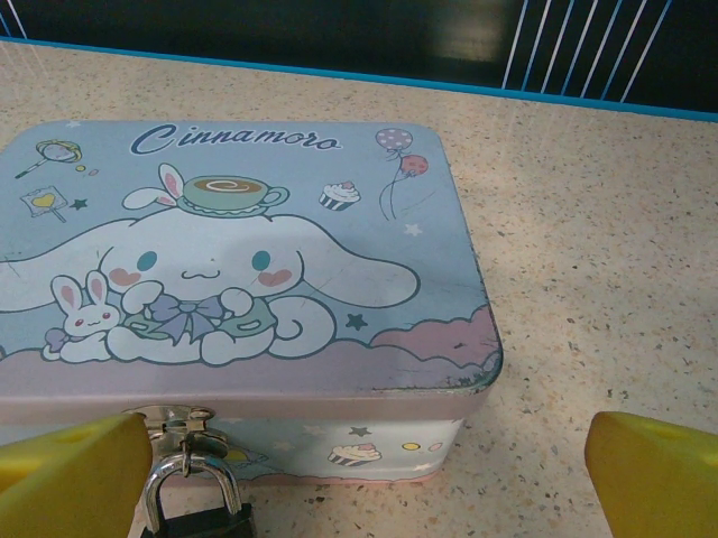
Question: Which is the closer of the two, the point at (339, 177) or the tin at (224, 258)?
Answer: the tin at (224, 258)

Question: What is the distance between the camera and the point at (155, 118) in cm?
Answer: about 33.8 cm

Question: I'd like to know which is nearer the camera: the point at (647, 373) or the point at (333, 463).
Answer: the point at (333, 463)

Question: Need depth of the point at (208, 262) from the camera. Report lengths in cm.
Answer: about 13.2 cm

